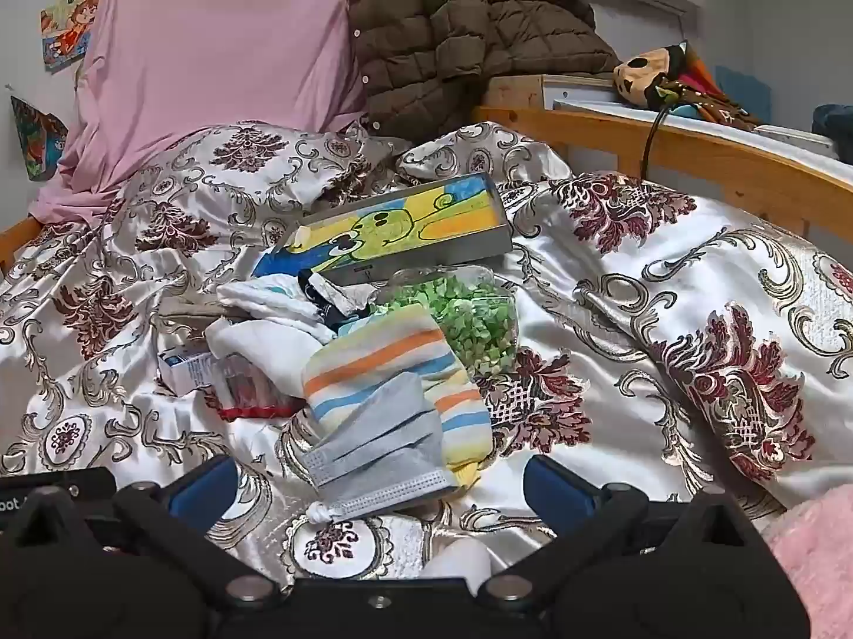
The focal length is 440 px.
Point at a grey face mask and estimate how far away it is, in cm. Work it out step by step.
Location: (384, 461)
Opposite edges: (305, 466), (441, 429)
Size in pixels = √((441 − 305)² + (466 − 429)²) = 141 px
Actual size ≈ 9.9 cm
Depth = focal length × actual size ÷ size in pixels = 440 × 9.9 ÷ 141 = 30.9 cm
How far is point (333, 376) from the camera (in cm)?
36.6
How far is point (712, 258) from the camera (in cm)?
32.6
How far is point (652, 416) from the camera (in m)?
0.304
